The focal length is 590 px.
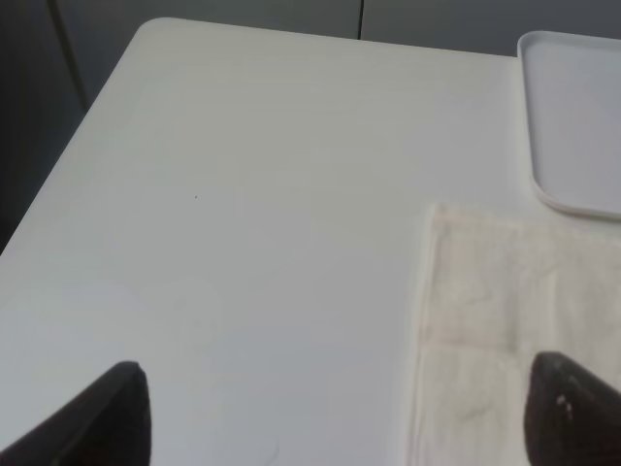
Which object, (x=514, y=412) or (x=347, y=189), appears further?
(x=347, y=189)

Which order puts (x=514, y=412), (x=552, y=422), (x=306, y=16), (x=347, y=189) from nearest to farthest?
(x=552, y=422) → (x=514, y=412) → (x=347, y=189) → (x=306, y=16)

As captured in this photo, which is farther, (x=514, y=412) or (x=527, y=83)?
(x=527, y=83)

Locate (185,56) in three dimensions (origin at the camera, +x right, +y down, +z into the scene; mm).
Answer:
(-128, -180, 616)

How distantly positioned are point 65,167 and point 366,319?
285 millimetres

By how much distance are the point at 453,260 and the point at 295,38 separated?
32.6 centimetres

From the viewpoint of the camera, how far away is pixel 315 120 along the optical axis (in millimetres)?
564

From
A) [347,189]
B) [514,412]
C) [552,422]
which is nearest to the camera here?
[552,422]

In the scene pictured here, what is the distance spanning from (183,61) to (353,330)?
1.150 feet

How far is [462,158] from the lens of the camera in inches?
21.33

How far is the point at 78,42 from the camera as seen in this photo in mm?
763

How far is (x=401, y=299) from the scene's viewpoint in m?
0.44

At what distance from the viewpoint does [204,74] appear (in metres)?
0.60

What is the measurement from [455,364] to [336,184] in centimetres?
18.5

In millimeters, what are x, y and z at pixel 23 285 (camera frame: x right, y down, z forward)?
(-204, 40, 425)

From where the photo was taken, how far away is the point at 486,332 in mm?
423

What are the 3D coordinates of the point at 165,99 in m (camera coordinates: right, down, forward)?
(-0.138, -0.125, 0.569)

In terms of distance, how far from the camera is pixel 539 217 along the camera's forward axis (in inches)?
19.69

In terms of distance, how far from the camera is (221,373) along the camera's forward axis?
1.281 ft

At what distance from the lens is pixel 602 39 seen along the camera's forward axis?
661 millimetres

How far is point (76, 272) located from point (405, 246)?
25.0 cm

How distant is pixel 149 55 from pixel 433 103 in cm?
29.4

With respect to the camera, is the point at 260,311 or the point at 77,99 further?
the point at 77,99
